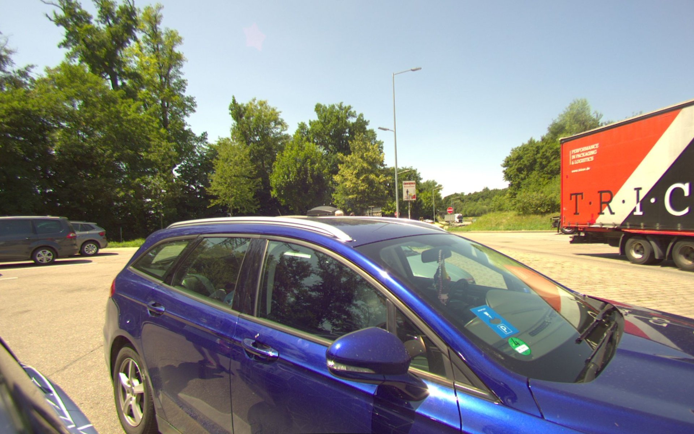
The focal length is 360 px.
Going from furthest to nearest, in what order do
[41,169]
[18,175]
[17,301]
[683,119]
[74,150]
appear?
[41,169]
[74,150]
[18,175]
[683,119]
[17,301]

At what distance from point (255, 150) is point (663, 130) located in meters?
39.7

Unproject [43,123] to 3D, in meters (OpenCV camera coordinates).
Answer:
(-21.62, -6.53, 26.16)

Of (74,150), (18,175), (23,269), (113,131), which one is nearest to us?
(23,269)

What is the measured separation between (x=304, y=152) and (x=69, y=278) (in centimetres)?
2711

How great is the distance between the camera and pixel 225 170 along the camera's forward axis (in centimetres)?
3015

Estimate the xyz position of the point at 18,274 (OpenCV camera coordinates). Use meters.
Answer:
(-9.60, 1.69, 10.71)

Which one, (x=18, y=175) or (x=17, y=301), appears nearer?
(x=17, y=301)

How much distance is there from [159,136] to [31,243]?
2102cm

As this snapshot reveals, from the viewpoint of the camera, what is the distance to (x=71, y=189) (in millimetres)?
23441

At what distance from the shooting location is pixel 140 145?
2859cm

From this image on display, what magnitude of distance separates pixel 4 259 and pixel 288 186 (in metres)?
23.7

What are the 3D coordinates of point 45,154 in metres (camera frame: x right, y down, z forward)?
(-18.72, -3.77, 22.82)

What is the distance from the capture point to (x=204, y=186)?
3748 centimetres

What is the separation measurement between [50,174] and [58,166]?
968 mm

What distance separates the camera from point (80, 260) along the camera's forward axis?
15058mm

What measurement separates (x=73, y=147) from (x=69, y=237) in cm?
1328

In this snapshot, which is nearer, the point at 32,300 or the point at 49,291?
the point at 32,300

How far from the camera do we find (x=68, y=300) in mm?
6954

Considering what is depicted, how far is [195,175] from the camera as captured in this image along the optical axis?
123 ft

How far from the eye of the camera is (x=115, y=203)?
29601 mm

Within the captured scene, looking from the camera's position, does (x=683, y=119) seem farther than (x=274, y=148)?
No

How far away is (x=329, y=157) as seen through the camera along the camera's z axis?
68969 millimetres
